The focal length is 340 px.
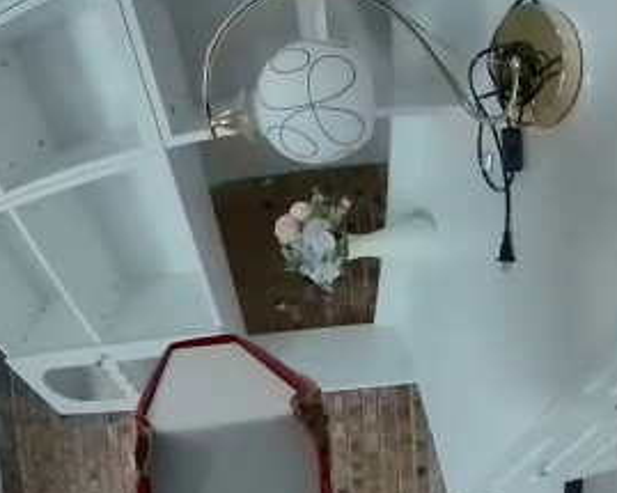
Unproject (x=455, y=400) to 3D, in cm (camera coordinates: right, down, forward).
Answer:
(34.3, 32.3, 71.3)

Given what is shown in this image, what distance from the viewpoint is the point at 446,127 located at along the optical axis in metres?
0.72

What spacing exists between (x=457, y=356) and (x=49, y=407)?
1.54 m

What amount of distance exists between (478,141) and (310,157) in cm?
36.1

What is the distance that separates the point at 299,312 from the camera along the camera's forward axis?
4.111ft

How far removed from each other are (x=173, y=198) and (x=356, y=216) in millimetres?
897

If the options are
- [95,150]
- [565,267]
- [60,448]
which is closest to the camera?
[565,267]

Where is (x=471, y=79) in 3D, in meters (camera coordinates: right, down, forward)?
(0.238, -0.255, 0.515)

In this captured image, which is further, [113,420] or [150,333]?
[113,420]

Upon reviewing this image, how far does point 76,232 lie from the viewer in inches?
29.38

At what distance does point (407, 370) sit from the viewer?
0.98m

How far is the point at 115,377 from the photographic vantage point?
0.80m

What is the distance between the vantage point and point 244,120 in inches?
15.64

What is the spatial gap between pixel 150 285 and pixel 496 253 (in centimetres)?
84.6

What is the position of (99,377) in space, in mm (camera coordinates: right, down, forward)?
(-643, 370, 890)

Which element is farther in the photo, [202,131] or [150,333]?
[150,333]

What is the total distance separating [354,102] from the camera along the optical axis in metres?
0.36

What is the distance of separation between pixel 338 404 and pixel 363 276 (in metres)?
0.48

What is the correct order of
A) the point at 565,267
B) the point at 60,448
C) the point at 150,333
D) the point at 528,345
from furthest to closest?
the point at 60,448
the point at 150,333
the point at 528,345
the point at 565,267

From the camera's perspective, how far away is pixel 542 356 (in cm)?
45.0

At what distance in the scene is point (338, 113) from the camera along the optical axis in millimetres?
359

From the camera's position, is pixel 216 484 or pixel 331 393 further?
pixel 331 393

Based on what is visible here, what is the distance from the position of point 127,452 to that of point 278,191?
120.6 centimetres
